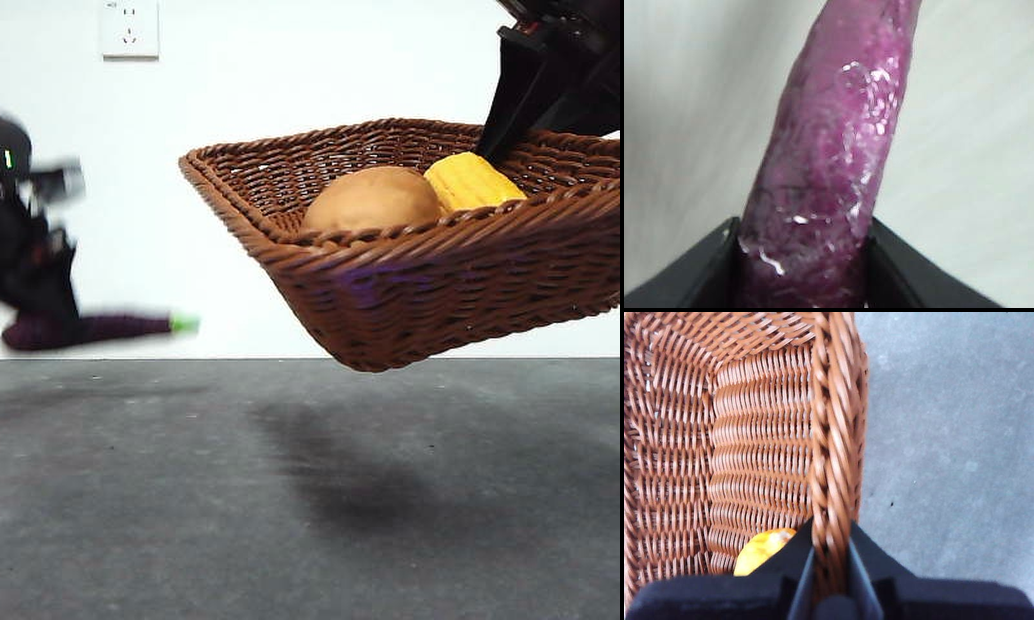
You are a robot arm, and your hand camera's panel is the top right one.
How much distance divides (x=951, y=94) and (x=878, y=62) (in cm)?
11.5

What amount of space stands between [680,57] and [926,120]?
109 mm

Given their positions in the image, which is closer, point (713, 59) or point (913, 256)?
point (913, 256)

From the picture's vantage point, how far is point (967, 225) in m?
0.214

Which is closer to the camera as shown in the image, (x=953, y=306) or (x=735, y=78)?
(x=953, y=306)

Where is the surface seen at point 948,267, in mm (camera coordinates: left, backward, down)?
(-51, -212, 48)

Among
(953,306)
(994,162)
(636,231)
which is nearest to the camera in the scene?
(953,306)

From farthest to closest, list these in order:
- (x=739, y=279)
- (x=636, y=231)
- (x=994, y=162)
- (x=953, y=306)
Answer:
(x=994, y=162) → (x=636, y=231) → (x=739, y=279) → (x=953, y=306)

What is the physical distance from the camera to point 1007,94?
22.2cm

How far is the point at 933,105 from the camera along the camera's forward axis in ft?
0.704

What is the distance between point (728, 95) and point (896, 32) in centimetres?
10.2

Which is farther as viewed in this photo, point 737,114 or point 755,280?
point 737,114

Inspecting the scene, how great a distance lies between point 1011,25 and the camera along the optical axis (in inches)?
8.85

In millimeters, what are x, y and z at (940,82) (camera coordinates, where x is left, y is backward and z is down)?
(-50, -216, -32)

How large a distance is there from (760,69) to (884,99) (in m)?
0.102

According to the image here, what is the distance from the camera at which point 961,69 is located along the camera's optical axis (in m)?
0.219

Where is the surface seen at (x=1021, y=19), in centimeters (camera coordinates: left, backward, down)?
(-8.9, -22.6, -6.2)

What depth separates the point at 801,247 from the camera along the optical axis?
103 millimetres

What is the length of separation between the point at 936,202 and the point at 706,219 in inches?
3.87

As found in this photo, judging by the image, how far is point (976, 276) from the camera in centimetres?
21.4

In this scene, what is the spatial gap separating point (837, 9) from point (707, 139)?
0.098m

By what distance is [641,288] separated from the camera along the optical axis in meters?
0.091

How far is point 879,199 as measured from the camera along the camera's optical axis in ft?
0.680
